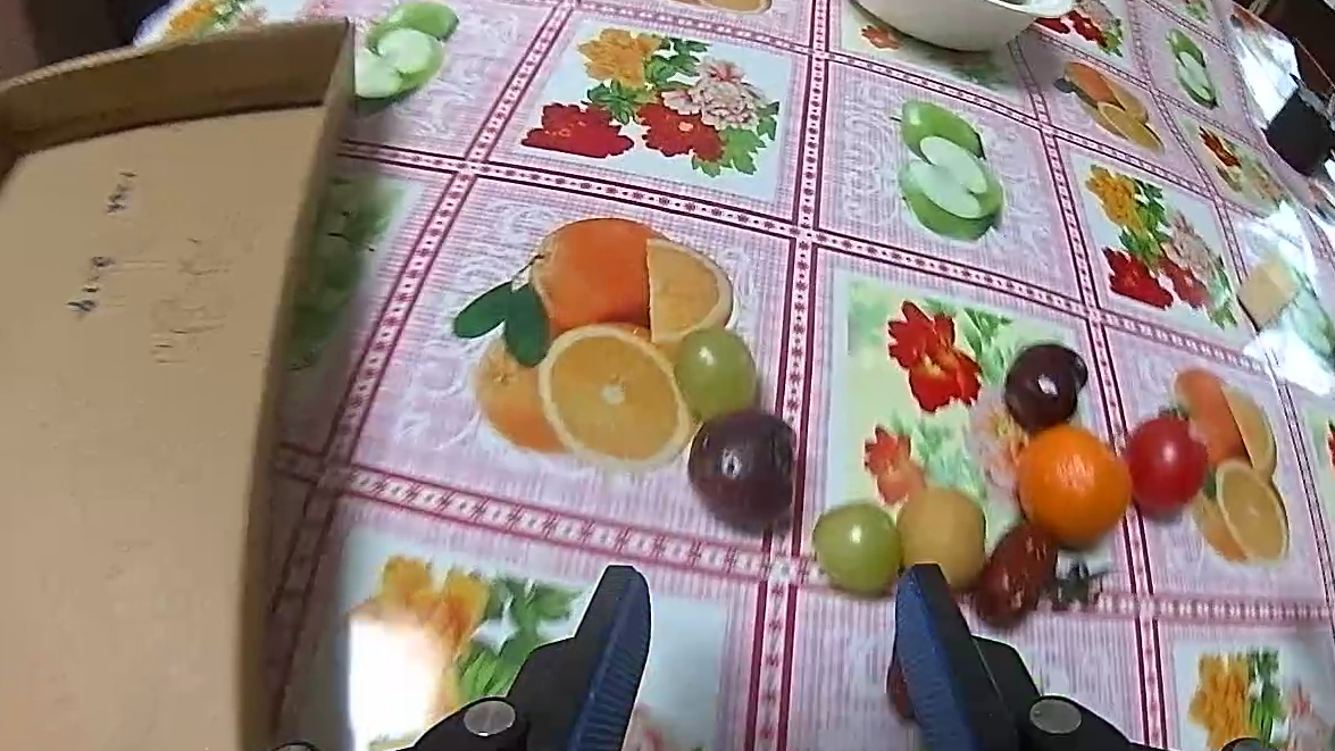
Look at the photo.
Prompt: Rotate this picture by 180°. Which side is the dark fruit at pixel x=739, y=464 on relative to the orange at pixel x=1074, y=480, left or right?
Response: Right

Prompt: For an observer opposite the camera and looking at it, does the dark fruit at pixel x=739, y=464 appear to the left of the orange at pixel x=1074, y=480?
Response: No

